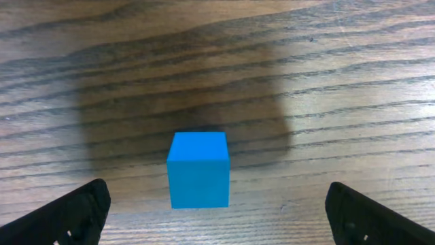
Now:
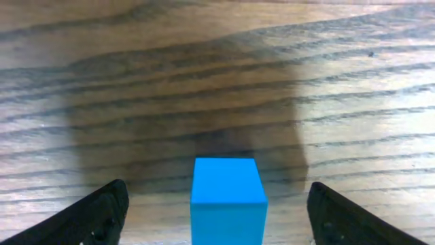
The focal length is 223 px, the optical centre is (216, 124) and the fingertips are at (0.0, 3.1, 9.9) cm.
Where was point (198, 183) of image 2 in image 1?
[175, 149]
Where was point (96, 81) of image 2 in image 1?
[90, 68]
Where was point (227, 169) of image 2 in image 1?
[200, 139]
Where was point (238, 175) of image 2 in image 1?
[209, 143]
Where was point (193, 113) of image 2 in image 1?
[171, 93]
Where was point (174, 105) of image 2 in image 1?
[154, 86]
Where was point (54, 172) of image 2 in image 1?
[55, 148]
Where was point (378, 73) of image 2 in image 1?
[319, 55]
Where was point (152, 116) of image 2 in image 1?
[137, 96]
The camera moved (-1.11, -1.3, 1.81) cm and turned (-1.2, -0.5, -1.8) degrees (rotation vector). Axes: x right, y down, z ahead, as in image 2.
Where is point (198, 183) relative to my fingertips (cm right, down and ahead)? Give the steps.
Same point in image 1: (175, 149)
Lens distortion: small
With the camera's turn undone = (175, 149) rotated by (1.2, 0.5, 1.8) degrees = (176, 143)
Parallax in y = 143 - 183 = -40 px
Pixels from centre = 143 - 124 = 19 px
Depth = (focal length · move down - pixels from centre · move ahead) / parallax = (223 · (-1.3) - 19 · 1.81) / (-40) = (-289.9 - 34.39) / (-40) = -324.29 / (-40) = 8.1 cm
Right of the camera = (x - centre x) · depth / focal length = (198 - 216) · 8.1 / 223 = -0.7 cm
Down from the camera = (y - centre y) · depth / focal length = (183 - 124) · 8.1 / 223 = 2.1 cm
From the fingertips = (right, down, depth) - fingertips = (-0.7, 2.1, 8.1) - (0.0, 3.1, 9.9) = (-0.7, -1.0, -1.8) cm
If I closed now, would that point be between the fingertips? maybe
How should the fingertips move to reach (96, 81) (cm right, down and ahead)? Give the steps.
Same point in image 1: (90, 68)
Lens distortion: small
With the camera's turn undone = (90, 68) rotated by (1.2, 0.5, 1.8) degrees = (94, 59)
Parallax in y = 59 - 81 = -22 px
Pixels from centre = 59 - 124 = -65 px
Depth = (focal length · move down - pixels from centre · move ahead) / parallax = (223 · (-1.3) - (-65) · 1.81) / (-22) = (-289.9 - (-117.65)) / (-22) = -172.25 / (-22) = 7.8 cm
Right of the camera = (x - centre x) · depth / focal length = (96 - 216) · 7.8 / 223 = -4.2 cm
Down from the camera = (y - centre y) · depth / focal length = (81 - 124) · 7.8 / 223 = -1.5 cm
From the fingertips = (right, down, depth) - fingertips = (-4.2, -1.5, 7.8) - (0.0, 3.1, 9.9) = (-4.2, -4.6, -2.1) cm
If I closed now, would that point be between the fingertips? no
